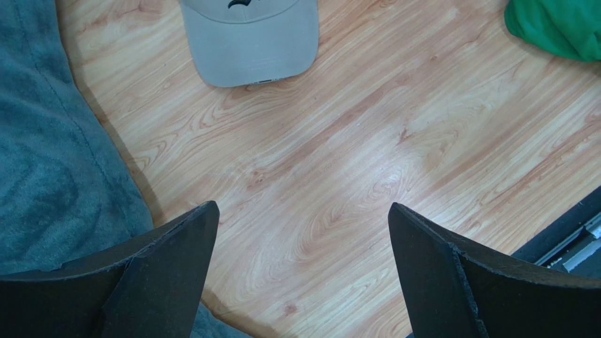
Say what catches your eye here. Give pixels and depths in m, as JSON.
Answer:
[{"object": "tan baseball cap", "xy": [250, 39], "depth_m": 0.364}, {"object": "big grey-green plush blanket", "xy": [49, 162], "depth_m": 0.300}]

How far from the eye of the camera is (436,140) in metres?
0.393

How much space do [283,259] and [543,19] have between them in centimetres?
43.1

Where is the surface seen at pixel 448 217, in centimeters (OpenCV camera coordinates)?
(18.4, 5.8, 38.8)

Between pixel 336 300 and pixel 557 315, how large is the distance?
0.360m

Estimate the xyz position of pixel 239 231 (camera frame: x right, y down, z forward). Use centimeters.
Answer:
(-8.3, 7.6, 38.9)

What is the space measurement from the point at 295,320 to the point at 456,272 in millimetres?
344

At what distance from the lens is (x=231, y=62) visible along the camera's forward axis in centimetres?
36.2

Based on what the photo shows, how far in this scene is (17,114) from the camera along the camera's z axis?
0.989ft

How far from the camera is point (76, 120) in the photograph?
1.131 ft

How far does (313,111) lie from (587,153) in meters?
0.359

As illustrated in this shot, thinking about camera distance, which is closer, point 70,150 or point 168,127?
point 70,150

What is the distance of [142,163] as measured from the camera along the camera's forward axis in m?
0.393

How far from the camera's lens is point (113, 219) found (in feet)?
1.037

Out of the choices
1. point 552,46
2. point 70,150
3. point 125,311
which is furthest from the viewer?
point 552,46

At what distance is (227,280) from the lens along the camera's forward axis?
386mm

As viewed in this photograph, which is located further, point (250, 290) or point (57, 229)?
point (250, 290)

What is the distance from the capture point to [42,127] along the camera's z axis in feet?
1.029
